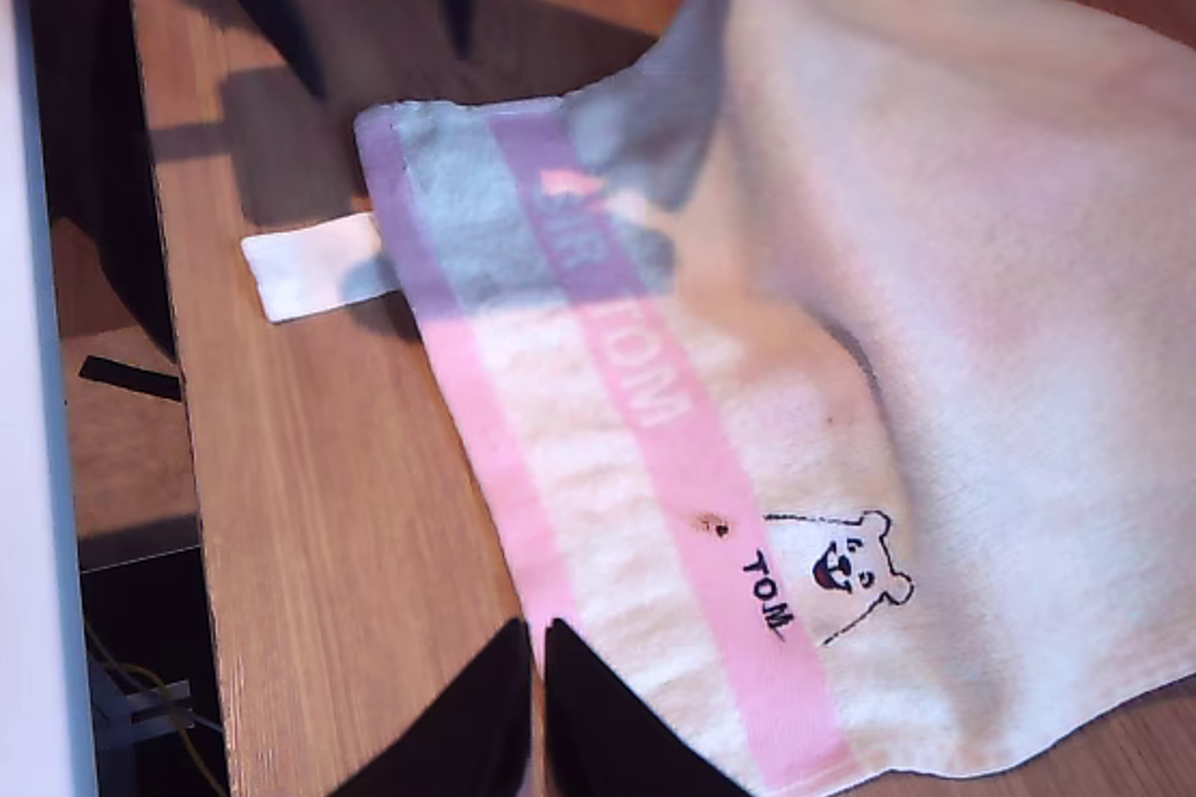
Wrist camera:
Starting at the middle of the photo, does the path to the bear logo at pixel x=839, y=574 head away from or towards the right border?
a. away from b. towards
b. towards
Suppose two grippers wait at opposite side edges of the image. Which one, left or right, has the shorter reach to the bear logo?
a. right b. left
a. right
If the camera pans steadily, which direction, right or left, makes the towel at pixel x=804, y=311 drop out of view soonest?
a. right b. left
b. left
